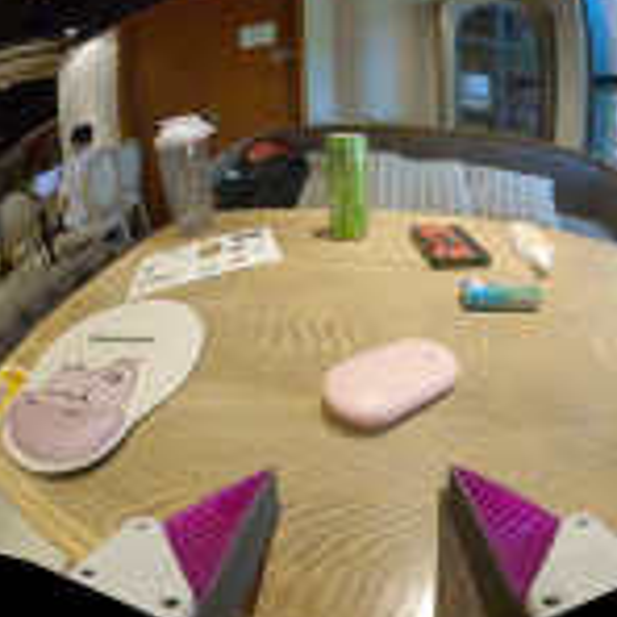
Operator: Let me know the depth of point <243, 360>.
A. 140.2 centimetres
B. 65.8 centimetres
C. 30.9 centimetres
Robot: C
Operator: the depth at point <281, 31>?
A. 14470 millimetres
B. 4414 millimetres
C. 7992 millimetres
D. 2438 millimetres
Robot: D
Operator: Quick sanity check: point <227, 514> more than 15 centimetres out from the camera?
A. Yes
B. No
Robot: B
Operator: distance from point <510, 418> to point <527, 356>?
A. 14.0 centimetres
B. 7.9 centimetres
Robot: B
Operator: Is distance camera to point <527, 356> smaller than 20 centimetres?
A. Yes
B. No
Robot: B
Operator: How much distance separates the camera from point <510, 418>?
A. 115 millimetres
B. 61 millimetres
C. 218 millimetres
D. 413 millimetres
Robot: C
